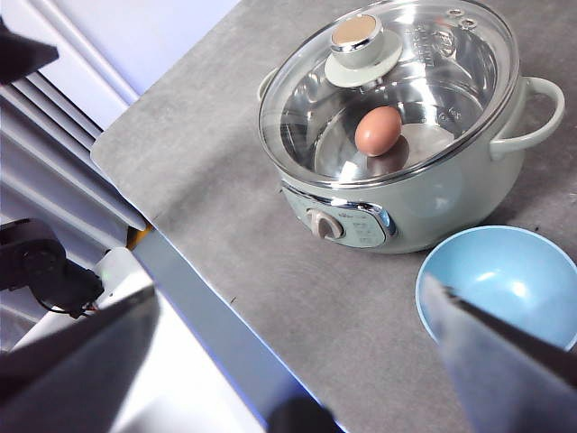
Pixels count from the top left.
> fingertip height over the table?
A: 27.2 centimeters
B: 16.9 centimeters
A
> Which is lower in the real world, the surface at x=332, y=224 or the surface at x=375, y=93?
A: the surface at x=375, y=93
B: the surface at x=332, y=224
A
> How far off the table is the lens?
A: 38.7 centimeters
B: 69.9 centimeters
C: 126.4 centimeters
A
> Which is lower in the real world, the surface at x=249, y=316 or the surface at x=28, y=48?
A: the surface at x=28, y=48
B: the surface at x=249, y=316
B
